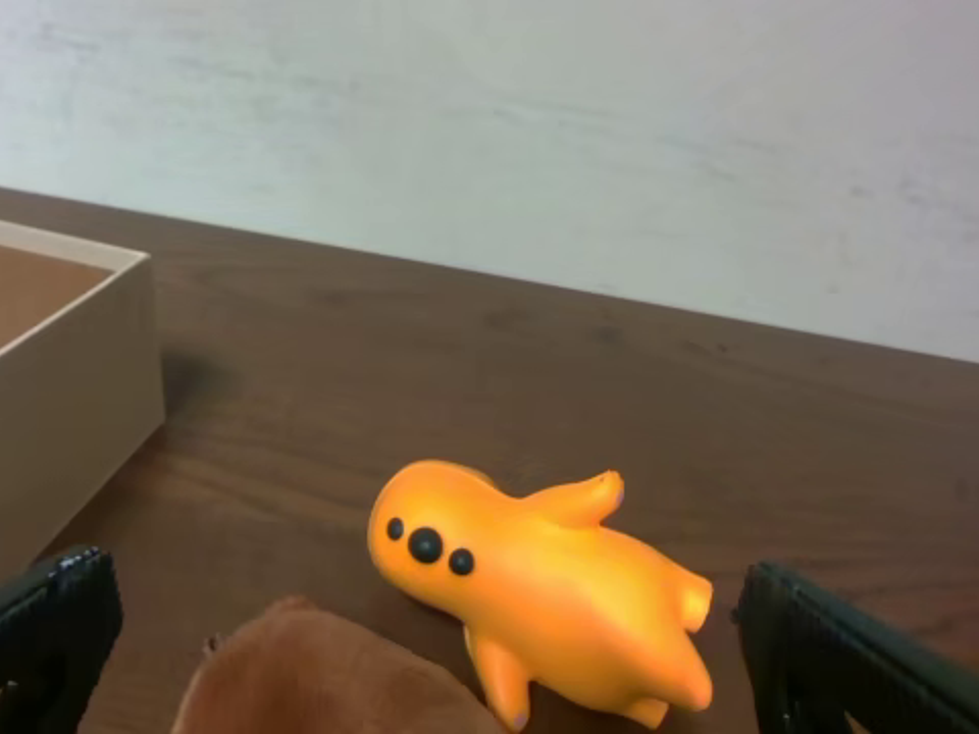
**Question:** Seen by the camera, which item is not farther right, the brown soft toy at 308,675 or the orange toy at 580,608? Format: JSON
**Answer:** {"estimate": "the brown soft toy"}

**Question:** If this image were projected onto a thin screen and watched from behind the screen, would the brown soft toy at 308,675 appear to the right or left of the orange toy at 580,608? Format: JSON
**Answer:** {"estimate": "right"}

